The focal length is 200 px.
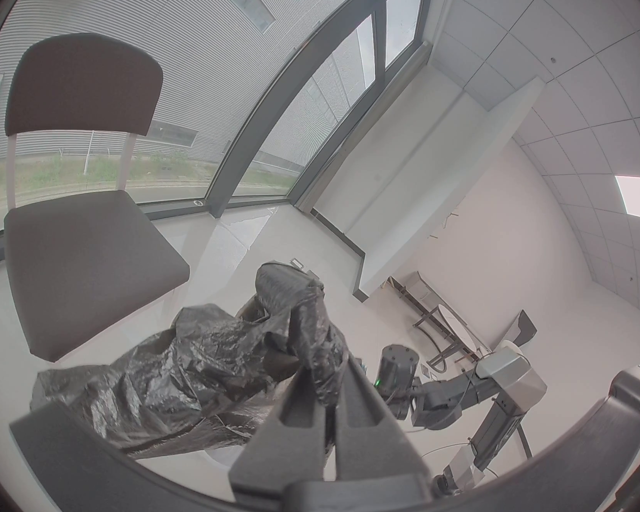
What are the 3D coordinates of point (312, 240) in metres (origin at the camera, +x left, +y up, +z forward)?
(0.084, 0.176, 2.317)

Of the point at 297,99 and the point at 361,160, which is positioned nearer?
the point at 297,99

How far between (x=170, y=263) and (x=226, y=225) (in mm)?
1113

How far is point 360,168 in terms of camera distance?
2.671m

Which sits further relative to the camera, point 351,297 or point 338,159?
point 338,159

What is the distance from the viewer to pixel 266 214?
6.634ft

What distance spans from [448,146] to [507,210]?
1260mm

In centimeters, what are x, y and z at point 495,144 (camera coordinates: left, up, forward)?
(-151.0, 93.9, 120.2)

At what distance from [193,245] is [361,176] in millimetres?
2380

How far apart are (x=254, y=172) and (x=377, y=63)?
1847 millimetres

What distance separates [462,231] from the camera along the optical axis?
7.920 feet

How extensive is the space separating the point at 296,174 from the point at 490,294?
3406mm

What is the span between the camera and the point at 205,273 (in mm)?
990

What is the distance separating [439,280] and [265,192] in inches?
105.30

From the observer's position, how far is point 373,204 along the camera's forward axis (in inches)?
110.23

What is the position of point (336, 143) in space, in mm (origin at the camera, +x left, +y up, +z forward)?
(-215, 1462, 2370)

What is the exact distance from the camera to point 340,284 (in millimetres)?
1941

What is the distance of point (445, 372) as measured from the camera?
6.360 ft

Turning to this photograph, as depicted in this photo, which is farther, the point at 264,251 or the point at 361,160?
the point at 361,160

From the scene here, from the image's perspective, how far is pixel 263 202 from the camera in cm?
208.6

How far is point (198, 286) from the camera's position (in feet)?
2.974
